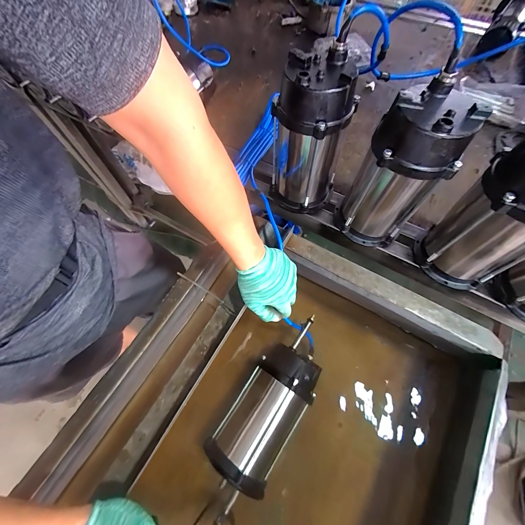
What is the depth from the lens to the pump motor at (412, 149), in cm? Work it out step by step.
Edges: (455, 75), (348, 238)
Actual span across the view ≈ 33.8 cm
Span in the image = sqrt((455 - 348)^2 + (238 - 75)^2) = 195 px
Focal length ≈ 250 px
Distance = focal length * actual span / span in the image = 250 * 33.8 / 195 = 43.3 cm
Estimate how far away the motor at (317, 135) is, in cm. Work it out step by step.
Edges: (340, 43), (288, 210)
Actual span across the view ≈ 33.0 cm
Span in the image = sqrt((340 - 288)^2 + (210 - 43)^2) = 175 px
Distance = focal length * actual span / span in the image = 250 * 33.0 / 175 = 47.1 cm
